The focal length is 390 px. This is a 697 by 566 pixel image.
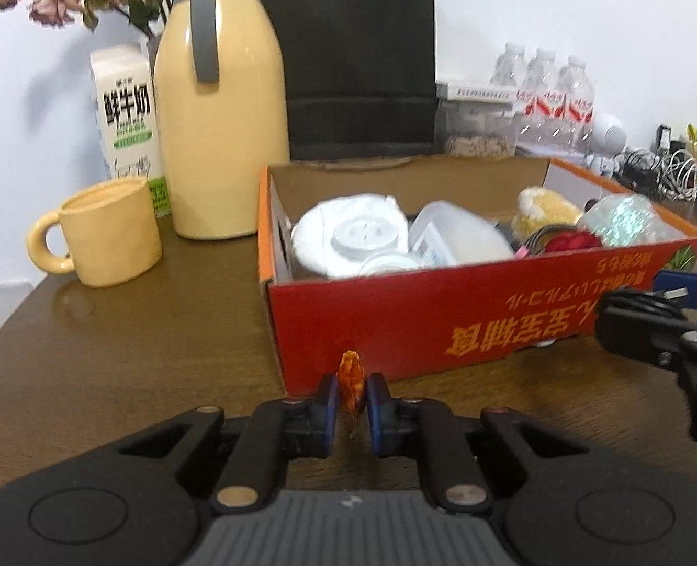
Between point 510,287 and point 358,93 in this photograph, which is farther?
point 358,93

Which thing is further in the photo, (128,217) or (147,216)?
(147,216)

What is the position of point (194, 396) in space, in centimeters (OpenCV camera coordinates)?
(-8.5, 6.3, 19.9)

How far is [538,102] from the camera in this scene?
0.525 meters

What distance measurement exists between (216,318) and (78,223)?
15.9cm

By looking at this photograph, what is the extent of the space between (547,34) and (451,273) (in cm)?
62.0

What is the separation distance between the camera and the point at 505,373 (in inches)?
8.14

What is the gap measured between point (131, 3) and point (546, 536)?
588mm

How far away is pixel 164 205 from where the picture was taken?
46.2 centimetres

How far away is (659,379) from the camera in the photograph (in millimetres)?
185

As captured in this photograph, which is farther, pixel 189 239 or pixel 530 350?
pixel 189 239

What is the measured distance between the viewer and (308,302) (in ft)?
0.543

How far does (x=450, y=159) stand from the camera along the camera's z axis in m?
0.379

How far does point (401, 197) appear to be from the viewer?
39.2 centimetres

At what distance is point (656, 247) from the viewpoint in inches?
7.79

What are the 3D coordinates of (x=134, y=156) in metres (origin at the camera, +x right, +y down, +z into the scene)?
(-0.262, -0.155, 0.409)

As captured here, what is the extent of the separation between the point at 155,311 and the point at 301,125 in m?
0.311
